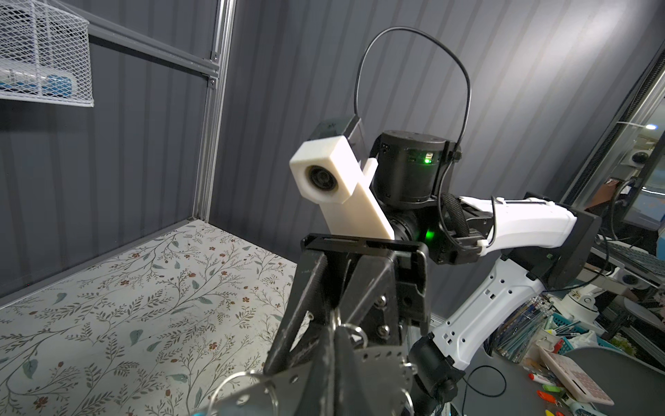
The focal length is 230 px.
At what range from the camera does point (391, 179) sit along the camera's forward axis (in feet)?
0.71

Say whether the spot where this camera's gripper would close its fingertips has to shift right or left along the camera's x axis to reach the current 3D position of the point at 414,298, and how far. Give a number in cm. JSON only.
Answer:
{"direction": "right", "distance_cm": 5.6}

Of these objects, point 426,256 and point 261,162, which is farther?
point 261,162

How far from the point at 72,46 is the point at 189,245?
0.47 meters

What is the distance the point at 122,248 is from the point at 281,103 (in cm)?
55.3

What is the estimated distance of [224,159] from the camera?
790 millimetres

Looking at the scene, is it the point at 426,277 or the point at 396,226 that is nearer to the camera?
the point at 426,277

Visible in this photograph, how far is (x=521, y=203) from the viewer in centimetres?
32.3

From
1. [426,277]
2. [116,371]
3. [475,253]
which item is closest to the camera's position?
[426,277]

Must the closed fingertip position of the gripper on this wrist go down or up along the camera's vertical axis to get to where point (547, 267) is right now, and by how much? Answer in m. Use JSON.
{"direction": "down", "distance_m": 0.033}

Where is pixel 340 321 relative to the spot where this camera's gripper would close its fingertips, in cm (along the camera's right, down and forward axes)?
(0.5, 0.7, 3.2)

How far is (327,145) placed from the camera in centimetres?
12.8

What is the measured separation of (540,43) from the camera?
0.53 m

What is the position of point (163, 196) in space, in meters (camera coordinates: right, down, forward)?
(-0.501, -0.033, 0.689)

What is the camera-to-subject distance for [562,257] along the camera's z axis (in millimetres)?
342

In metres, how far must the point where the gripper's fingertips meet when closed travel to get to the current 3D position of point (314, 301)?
0.08

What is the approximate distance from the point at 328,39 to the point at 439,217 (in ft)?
1.92

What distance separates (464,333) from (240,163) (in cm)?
73.9

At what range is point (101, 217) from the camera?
0.54 m

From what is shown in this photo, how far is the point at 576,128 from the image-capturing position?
55.5 centimetres

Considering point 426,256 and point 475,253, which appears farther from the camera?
point 475,253

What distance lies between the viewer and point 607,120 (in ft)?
1.77

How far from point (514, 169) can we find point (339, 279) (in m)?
0.66

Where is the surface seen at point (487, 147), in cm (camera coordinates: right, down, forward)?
(40.4, -14.7, 60.7)

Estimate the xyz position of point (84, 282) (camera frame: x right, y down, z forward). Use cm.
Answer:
(-51.4, 14.3, 48.2)

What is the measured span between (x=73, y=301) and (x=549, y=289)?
835 mm

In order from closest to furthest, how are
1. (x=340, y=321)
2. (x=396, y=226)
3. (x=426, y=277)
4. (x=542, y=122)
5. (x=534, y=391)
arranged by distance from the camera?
1. (x=340, y=321)
2. (x=426, y=277)
3. (x=396, y=226)
4. (x=542, y=122)
5. (x=534, y=391)
